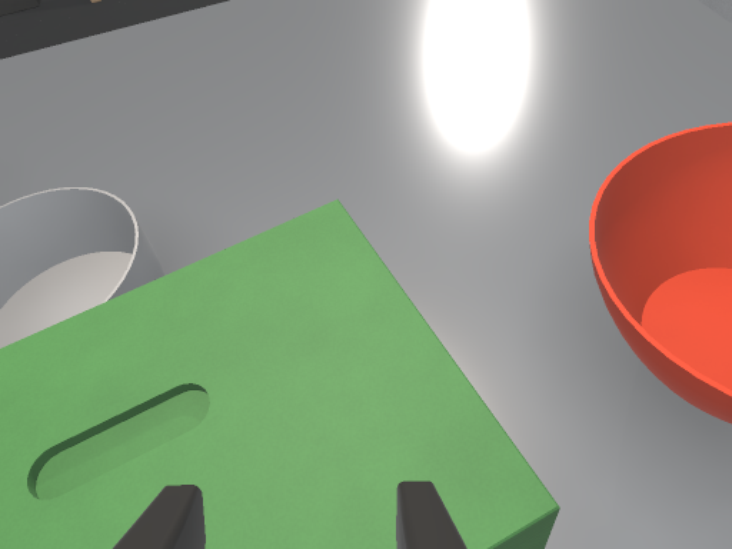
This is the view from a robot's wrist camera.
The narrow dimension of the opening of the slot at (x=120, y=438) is 15 mm.
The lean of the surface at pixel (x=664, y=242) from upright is 32 deg.
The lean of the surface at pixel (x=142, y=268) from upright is 1 deg.
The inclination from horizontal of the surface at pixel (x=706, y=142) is 77 deg.
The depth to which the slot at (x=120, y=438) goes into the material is 4 mm.
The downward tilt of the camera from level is 50 deg.
